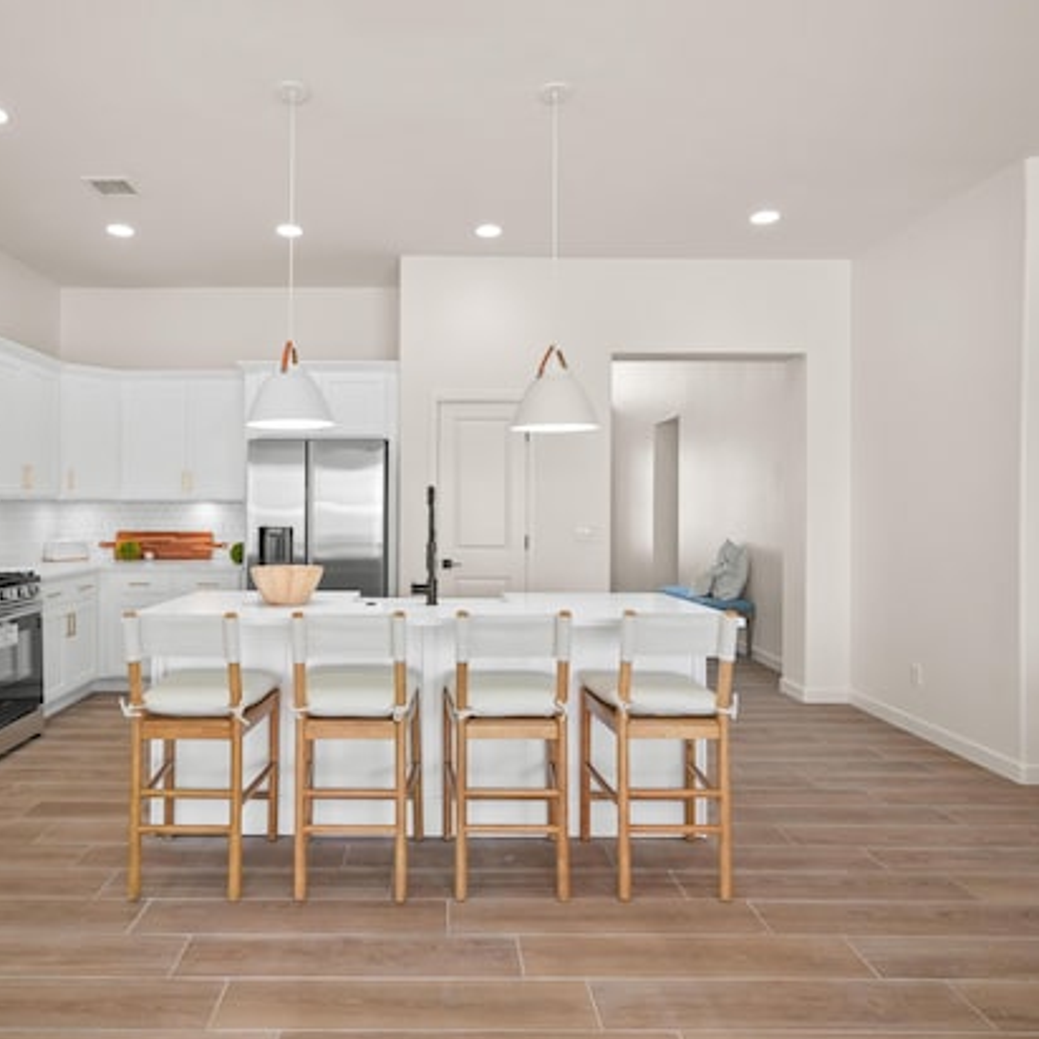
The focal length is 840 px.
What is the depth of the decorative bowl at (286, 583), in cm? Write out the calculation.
Endpoints: (250, 572), (323, 572)
Physical size ≈ 29.4 cm
Size in pixels = 323 - 250 = 73 px
Depth = focal length · physical size / size in pixels = 840 · 29.4 / 73 = 338.3 cm
